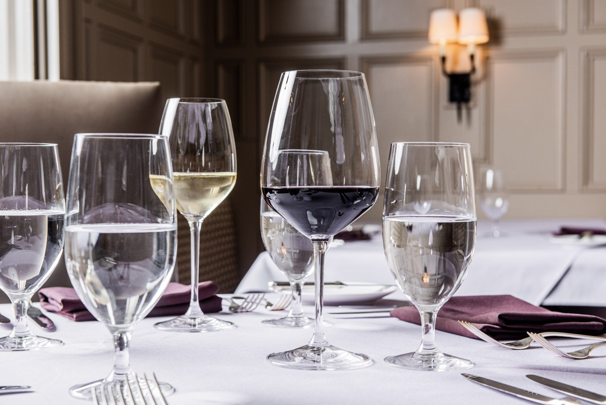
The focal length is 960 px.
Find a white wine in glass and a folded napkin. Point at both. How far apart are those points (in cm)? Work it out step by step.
White wine in glass: at (198, 184), depth: about 95.8 cm
Folded napkin: at (162, 308), depth: about 97.7 cm
Gap across the image: about 13.2 cm
Depth gap = 97.7 - 95.8 = 1.9 cm
Total distance = sqrt(gap across the image^2 + depth gap^2) = sqrt(13.2^2 + 1.9^2) = 13.3 cm
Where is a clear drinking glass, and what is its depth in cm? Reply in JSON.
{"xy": [319, 179], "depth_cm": 81.0}
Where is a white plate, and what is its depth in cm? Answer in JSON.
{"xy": [349, 293], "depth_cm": 103.5}
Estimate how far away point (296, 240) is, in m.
0.967
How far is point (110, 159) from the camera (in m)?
0.686
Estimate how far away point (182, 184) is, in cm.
95.6
